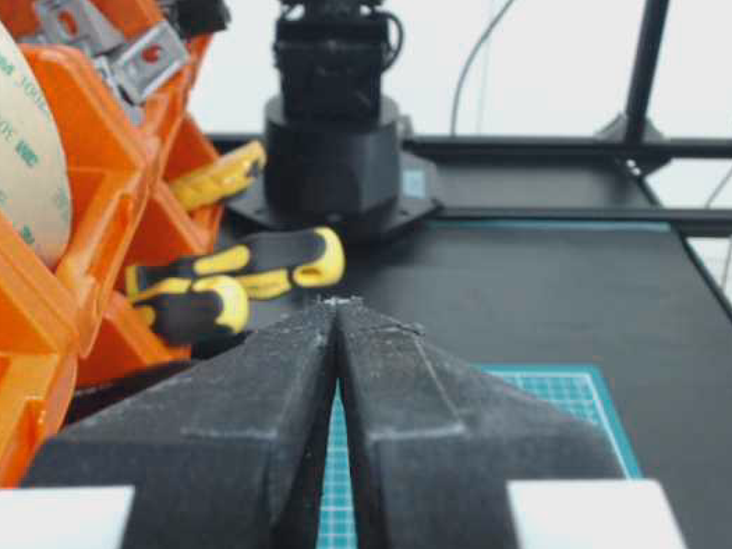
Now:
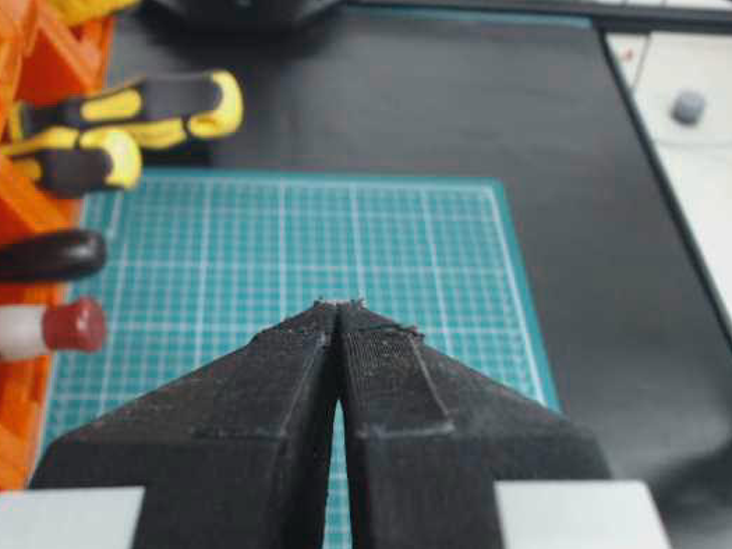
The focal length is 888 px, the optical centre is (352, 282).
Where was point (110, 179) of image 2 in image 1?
[220, 320]
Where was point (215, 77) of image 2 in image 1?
[319, 231]
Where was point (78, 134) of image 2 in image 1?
[191, 282]
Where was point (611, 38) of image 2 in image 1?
[692, 241]
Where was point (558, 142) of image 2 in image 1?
[651, 331]
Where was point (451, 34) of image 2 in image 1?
[533, 240]
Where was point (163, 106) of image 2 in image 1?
[270, 258]
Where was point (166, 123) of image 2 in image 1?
[273, 274]
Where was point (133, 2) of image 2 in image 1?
[240, 192]
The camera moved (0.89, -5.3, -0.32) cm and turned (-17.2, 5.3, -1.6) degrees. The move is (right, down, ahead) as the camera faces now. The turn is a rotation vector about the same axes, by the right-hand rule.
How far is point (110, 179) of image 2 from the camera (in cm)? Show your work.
Same point in image 1: (220, 320)
Lens distortion: small
With the camera's turn undone = (220, 320) rotated by (17.2, -5.3, 1.6) degrees = (131, 41)
Shift in y = 41 − 179 = -138 px
Pixels from centre = 41 − 282 = -241 px
Depth = (focal length × move down − pixels from centre × move ahead) / shift = (888 × (-5.3) − (-241) × (-0.32)) / (-138) = (-4706.4 − 77.12) / (-138) = -4783.52 / (-138) = 34.7 cm
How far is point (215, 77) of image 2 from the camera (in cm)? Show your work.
Same point in image 1: (319, 231)
Lens distortion: small
With the camera's turn undone = (319, 231) rotated by (17.2, -5.3, 1.6) degrees = (236, -54)
Shift in y = -54 − 77 = -131 px
Pixels from centre = -54 − 282 = -336 px
Depth = (focal length × move down − pixels from centre × move ahead) / shift = (888 × (-5.3) − (-336) × (-0.32)) / (-131) = (-4706.4 − 107.52) / (-131) = -4813.92 / (-131) = 36.7 cm
